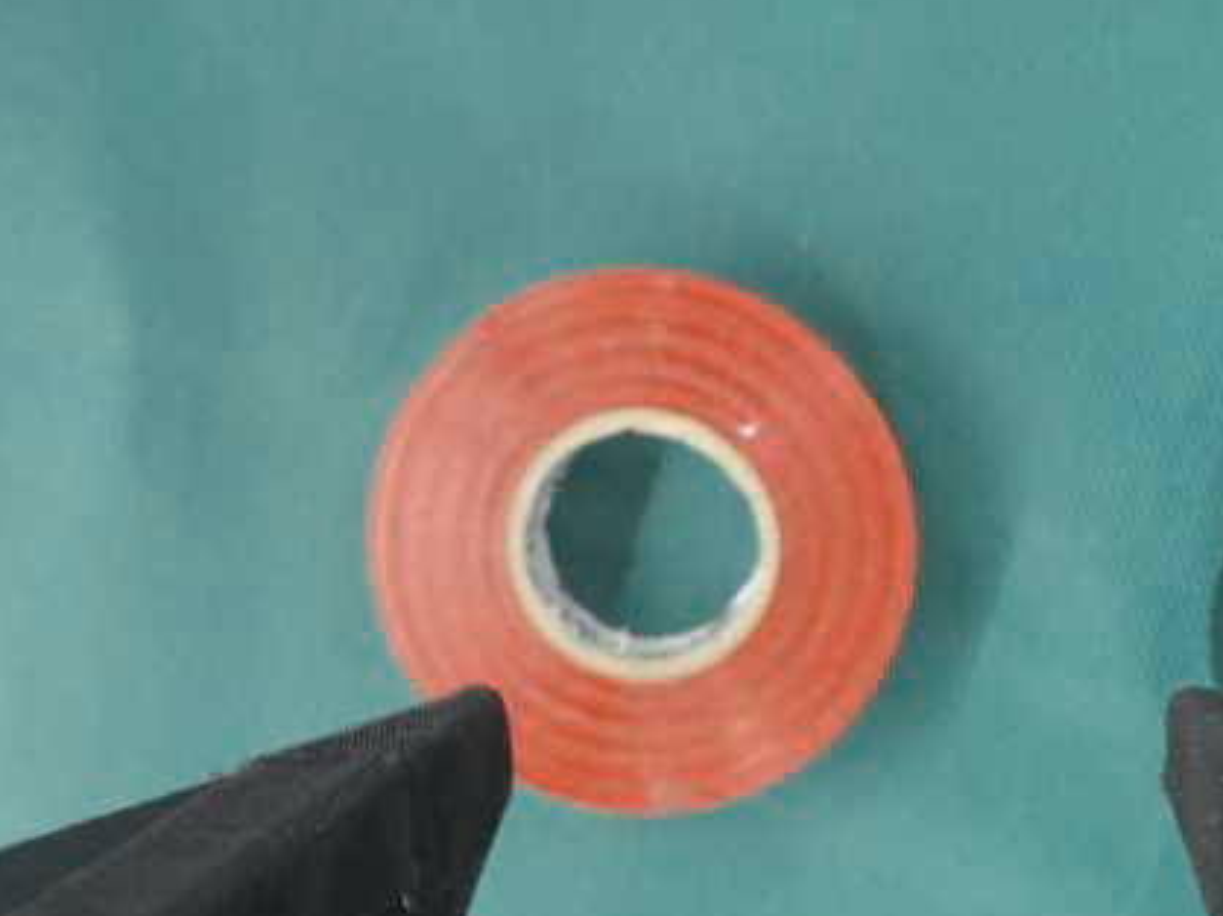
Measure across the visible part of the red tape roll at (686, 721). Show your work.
True size ≈ 7.1 cm
Opposite edges: (444, 358), (852, 719)
Apparent size = √((852 − 444)² + (719 − 358)²) = 545 px
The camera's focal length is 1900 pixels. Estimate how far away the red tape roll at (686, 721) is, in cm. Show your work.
Distance from the camera = focal length × true size / apparent size = 1900 × 7.1 / 545 = 24.8 cm
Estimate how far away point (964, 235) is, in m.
0.26
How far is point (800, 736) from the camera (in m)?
0.26
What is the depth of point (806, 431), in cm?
24.8
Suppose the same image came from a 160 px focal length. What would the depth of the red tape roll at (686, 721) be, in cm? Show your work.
Distance from the camera = focal length × true size / apparent size = 160 × 7.1 / 545 = 2.1 cm
